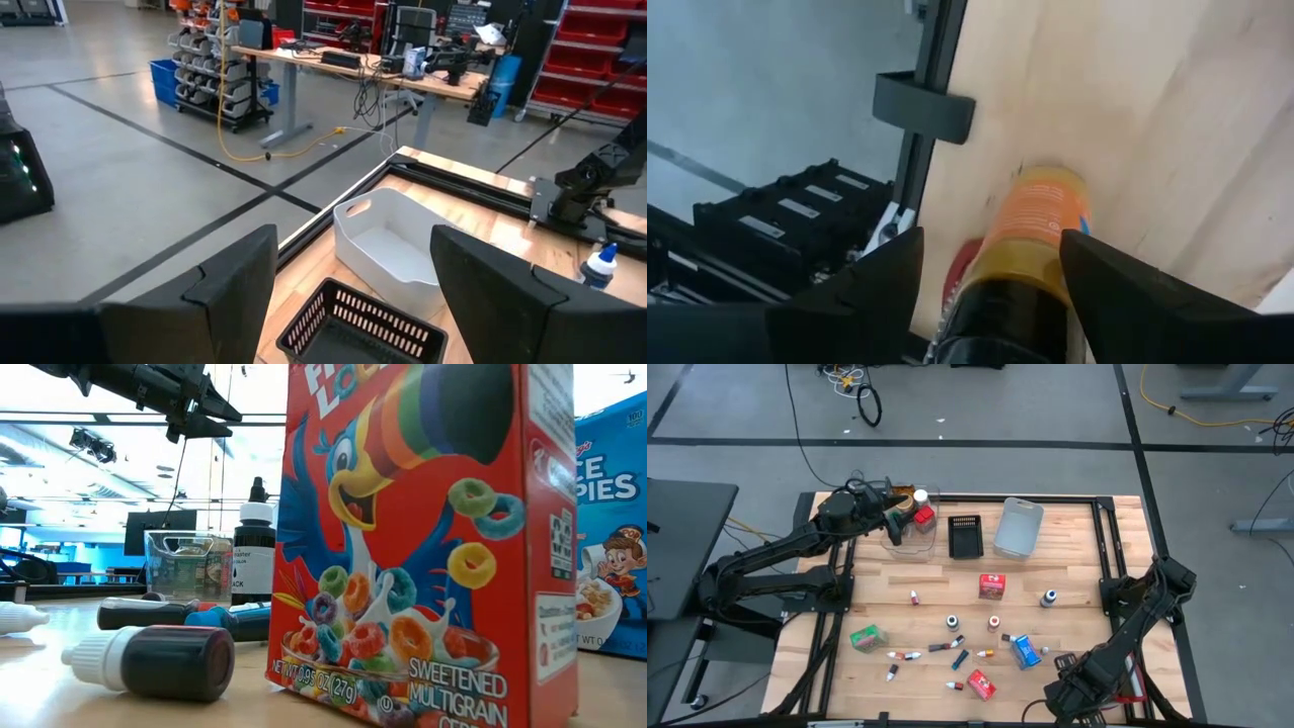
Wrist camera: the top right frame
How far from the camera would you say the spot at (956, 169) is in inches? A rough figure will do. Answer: About 8 inches
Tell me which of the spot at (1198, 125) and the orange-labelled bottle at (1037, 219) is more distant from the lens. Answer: The spot at (1198, 125)
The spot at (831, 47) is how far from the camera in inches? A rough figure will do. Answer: About 38 inches
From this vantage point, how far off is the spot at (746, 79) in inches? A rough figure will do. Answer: About 43 inches
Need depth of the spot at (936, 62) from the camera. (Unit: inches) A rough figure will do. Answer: About 7 inches
